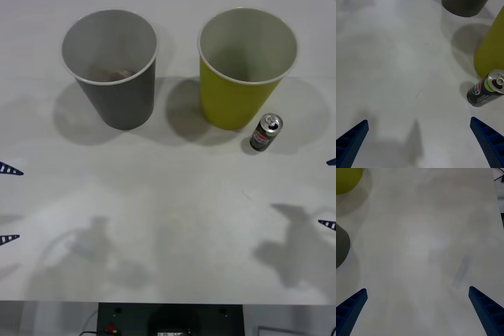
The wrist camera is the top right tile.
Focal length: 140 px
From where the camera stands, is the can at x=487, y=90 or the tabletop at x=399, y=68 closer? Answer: the can
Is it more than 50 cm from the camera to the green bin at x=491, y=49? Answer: nope
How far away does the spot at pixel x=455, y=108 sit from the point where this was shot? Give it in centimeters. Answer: 34.3 cm
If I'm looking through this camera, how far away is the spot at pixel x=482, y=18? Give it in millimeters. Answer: 493 mm
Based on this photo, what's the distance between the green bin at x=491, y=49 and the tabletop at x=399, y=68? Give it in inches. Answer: 9.0 in
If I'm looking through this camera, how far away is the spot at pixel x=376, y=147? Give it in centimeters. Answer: 27.7 cm
